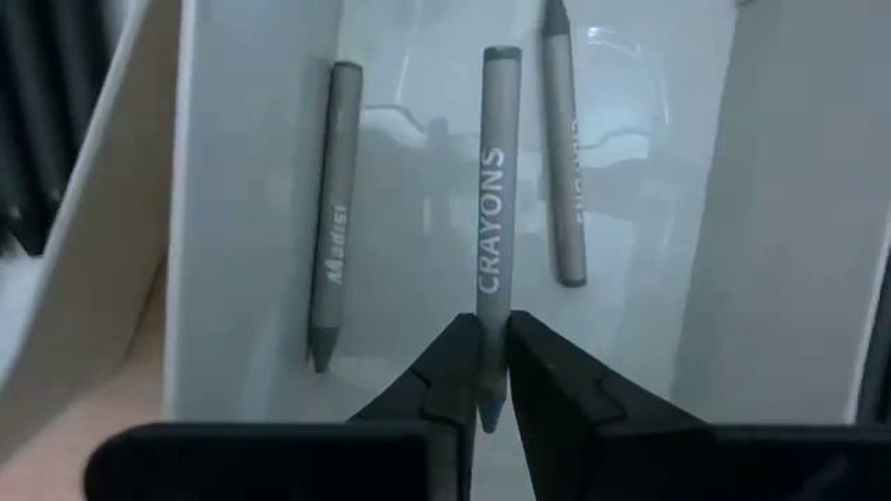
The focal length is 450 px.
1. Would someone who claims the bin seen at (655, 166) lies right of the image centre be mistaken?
no
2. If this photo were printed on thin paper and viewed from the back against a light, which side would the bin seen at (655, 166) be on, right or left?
left
